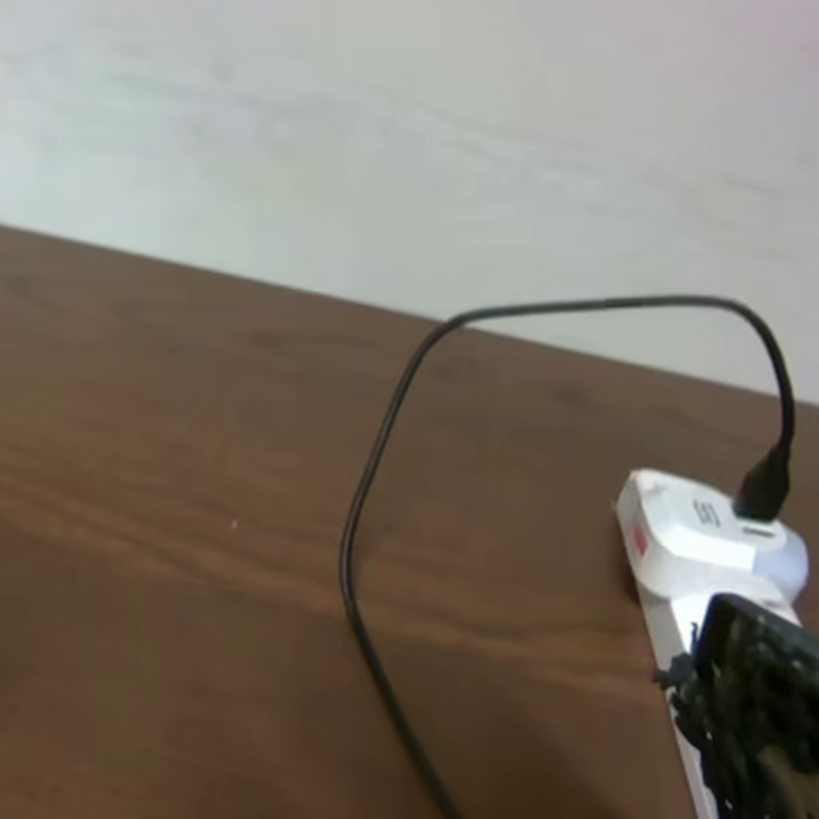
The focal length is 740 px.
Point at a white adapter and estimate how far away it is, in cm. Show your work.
Location: (706, 553)
Opposite edges: (634, 574), (792, 530)
Span in the image = sqrt((792 - 634)^2 + (574 - 530)^2) = 164 px
Real span ≈ 7.2 cm
Distance from the camera = focal length * real span / span in the image = 740 * 7.2 / 164 = 32.5 cm
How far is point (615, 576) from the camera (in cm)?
36.2
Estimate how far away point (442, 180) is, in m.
0.548
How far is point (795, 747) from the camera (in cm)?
7.4
